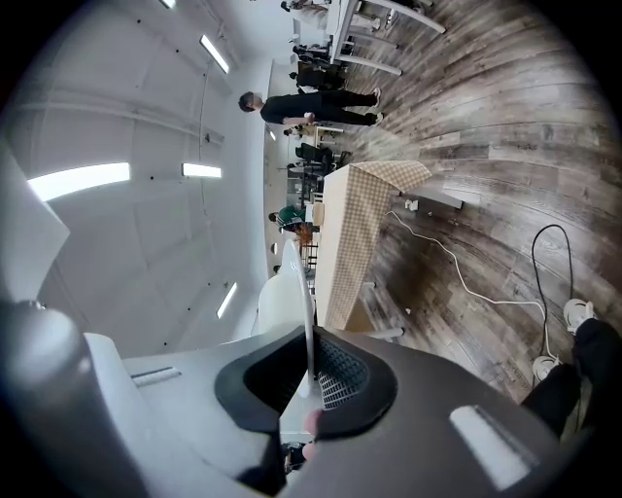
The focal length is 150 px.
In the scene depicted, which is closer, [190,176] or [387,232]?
[387,232]

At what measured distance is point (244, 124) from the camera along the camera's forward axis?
3052 millimetres

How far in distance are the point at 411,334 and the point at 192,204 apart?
4531mm

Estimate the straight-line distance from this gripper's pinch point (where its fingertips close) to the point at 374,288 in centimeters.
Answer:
181.0

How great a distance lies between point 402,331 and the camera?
1.090 meters

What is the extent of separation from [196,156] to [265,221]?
2.584 m

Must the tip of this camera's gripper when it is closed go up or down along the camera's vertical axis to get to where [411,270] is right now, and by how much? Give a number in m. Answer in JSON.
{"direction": "down", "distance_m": 0.099}

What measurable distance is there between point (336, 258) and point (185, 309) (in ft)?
12.622

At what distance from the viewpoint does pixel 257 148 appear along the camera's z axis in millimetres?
3378

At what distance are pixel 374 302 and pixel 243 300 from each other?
451.1cm

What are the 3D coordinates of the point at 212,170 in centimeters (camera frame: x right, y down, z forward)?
(-196.1, -162.5, 235.1)

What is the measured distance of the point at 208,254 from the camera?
147.01 inches

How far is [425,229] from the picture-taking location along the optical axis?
95.5cm

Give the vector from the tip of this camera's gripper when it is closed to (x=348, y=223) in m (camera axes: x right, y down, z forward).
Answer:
(0.170, -0.185, 0.527)

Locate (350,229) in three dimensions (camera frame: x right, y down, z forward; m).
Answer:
(0.175, -0.107, 0.644)

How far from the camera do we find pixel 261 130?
10.435 ft

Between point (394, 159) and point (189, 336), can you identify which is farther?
point (189, 336)

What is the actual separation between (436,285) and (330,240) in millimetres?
808

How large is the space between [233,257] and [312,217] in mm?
4326

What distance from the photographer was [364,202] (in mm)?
591

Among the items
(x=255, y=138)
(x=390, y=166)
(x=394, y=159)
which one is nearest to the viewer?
(x=390, y=166)

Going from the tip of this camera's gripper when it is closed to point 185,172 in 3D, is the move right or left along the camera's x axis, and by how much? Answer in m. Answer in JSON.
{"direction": "left", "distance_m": 1.939}

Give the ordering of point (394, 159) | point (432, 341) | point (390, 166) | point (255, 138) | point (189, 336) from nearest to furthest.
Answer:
point (390, 166) < point (432, 341) < point (394, 159) < point (189, 336) < point (255, 138)

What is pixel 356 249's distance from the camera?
0.688m

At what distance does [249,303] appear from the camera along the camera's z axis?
461.6 cm

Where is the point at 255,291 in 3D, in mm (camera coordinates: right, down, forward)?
(-2133, 1451, 5243)

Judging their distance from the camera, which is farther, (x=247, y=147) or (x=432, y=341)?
(x=247, y=147)
